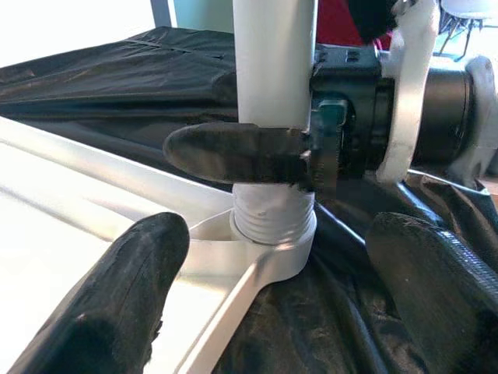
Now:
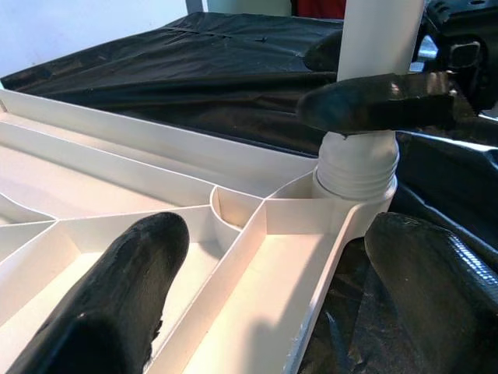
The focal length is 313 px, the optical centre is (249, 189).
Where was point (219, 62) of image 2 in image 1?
[173, 77]
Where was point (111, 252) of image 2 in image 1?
on the gripper
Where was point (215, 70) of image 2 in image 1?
[167, 85]
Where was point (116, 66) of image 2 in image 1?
[70, 77]
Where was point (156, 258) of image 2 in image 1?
on the gripper
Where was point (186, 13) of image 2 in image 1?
[152, 26]
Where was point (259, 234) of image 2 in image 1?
hidden
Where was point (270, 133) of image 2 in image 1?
hidden
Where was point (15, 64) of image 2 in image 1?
out of view
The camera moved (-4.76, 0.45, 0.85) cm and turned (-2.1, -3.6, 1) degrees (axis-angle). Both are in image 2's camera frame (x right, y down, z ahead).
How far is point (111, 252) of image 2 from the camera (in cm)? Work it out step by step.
Match in image 1: it moves with the camera, so can't triangulate
Depth ~ 7.2 cm
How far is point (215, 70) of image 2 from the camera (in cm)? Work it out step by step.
Match in image 1: (167, 85)
Lens distortion: small
With the camera's turn undone = (167, 85) rotated by (2.1, 3.6, -1) degrees = (185, 75)
Disparity in x = 185 - 215 = -30 px
Pixels from centre = 185 - 249 = -64 px
Depth = (focal length * move right - pixels from centre * move ahead) / disparity = (313 * (-4.76) - (-64) * 0.85) / (-30) = (-1489.88 - (-54.4)) / (-30) = -1435.48 / (-30) = 47.8 cm
